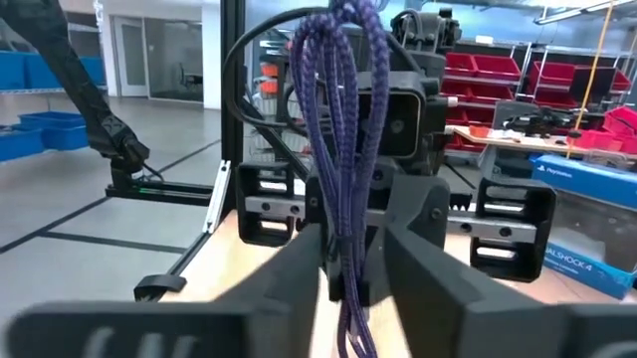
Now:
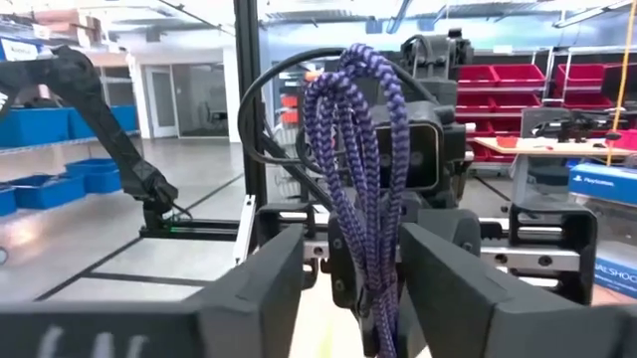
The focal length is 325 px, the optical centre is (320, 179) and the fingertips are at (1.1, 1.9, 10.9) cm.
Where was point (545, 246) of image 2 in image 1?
[508, 219]
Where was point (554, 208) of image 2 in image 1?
[520, 183]
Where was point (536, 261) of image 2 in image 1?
[498, 231]
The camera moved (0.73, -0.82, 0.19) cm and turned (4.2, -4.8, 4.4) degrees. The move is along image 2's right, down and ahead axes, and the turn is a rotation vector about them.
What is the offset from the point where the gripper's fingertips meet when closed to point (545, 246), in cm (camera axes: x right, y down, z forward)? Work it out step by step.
In image 1: (508, 219)
Lens distortion: small
Without the rotation = (508, 219) rotated by (-4.2, 4.8, -4.4) degrees = (552, 230)
Parallax in y = 230 - 246 = -16 px
Pixels from centre = 230 - 179 = 51 px
Depth = (focal length * move down - pixels from centre * move ahead) / parallax = (325 * (-0.82) - 51 * 0.19) / (-16) = (-266.5 - 9.69) / (-16) = -276.19 / (-16) = 17.3 cm
Right of the camera ≈ 12.2 cm
Down from the camera ≈ 3.6 cm
Offset = (right, down, depth) - fingertips = (12.2, 3.6, 17.3) - (1.1, 1.9, 10.9) = (11.1, 1.7, 6.4) cm
Between the fingers? no
